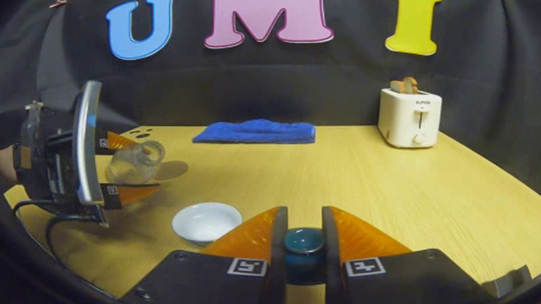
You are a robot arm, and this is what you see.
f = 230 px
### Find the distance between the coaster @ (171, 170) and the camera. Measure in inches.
About 20.1in

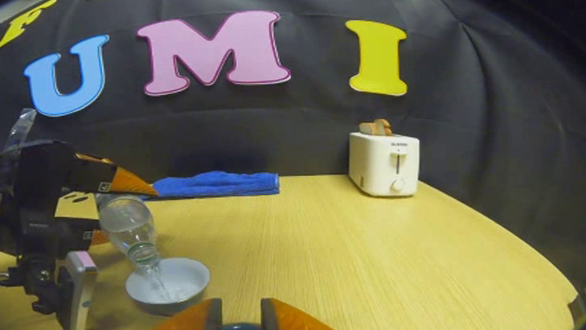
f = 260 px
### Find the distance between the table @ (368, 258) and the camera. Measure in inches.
About 12.9in

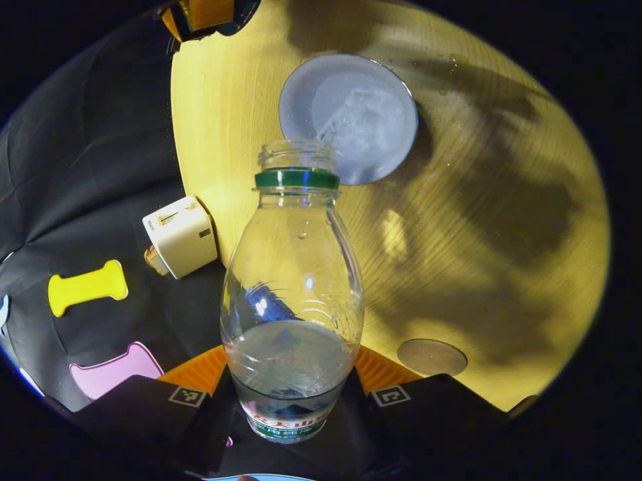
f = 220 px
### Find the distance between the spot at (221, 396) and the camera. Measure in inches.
About 2.3in

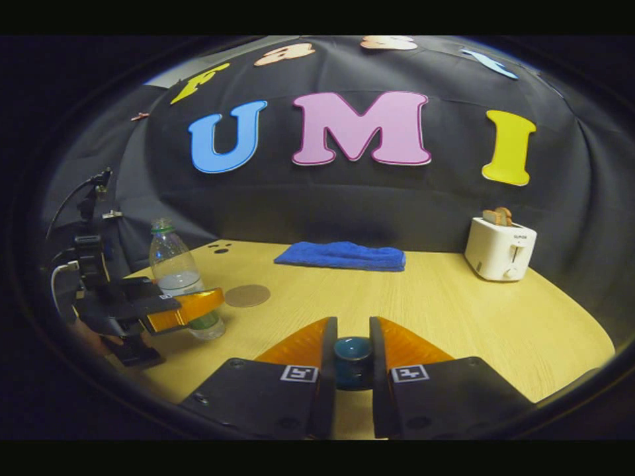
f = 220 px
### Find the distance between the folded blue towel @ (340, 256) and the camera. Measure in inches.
About 23.8in

